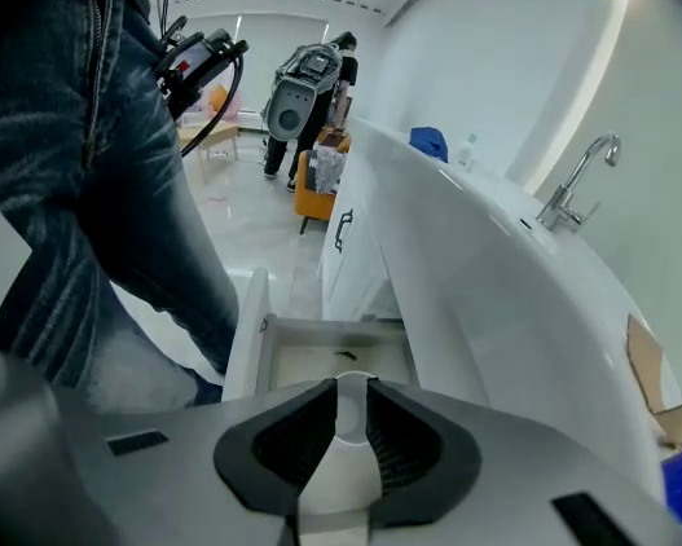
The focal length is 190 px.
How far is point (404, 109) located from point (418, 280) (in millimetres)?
1840

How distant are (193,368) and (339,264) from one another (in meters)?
0.711

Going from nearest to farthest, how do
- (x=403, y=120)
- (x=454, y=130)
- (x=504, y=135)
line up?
(x=504, y=135) → (x=454, y=130) → (x=403, y=120)

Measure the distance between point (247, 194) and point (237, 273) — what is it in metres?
0.941

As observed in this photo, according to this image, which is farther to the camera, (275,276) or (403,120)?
(403,120)

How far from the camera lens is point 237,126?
174.4 cm

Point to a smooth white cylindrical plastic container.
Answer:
[339,476]

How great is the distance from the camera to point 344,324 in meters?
0.273

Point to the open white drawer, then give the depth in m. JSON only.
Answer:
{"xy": [322, 344], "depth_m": 0.293}

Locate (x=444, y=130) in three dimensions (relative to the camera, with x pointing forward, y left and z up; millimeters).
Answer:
(830, -540, 772)

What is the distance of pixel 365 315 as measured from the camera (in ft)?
1.041

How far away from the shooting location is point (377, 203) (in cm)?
32.7

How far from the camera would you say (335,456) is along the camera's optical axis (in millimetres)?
197

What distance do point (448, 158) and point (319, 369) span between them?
787 millimetres

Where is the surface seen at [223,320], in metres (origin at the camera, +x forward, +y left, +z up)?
(0.406, 0.275, -0.107)

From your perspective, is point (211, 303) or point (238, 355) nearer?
point (238, 355)

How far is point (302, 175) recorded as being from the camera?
107.8 cm

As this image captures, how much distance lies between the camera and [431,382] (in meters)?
0.139

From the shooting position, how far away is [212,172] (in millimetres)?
1781
